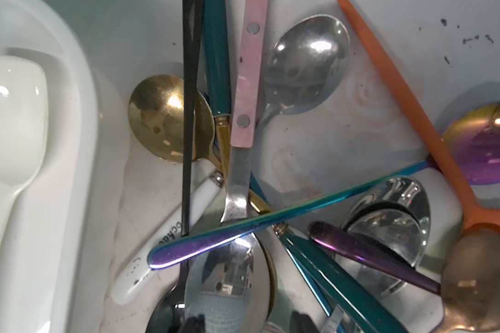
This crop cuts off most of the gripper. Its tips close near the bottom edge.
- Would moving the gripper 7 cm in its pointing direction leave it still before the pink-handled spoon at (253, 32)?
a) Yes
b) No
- a)
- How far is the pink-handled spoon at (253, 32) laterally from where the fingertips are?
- 0.7 cm to the right
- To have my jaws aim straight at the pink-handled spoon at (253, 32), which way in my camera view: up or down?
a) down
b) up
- b)
